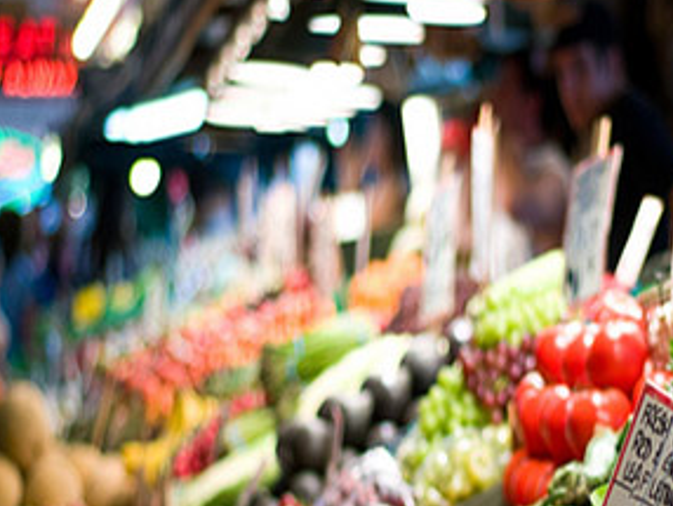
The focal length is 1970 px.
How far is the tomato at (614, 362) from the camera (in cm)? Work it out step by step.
Opposite edges: (628, 321), (628, 395)
Real size: about 17.9 cm
Size in the image = 395 - 321 = 74 px
Depth = focal length * real size / size in the image = 1970 * 17.9 / 74 = 476.5 cm
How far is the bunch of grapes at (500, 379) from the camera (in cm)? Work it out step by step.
Opposite edges: (496, 342), (496, 422)
Real size: about 23.3 cm
Size in the image = 422 - 342 = 80 px
Depth = focal length * real size / size in the image = 1970 * 23.3 / 80 = 573.8 cm
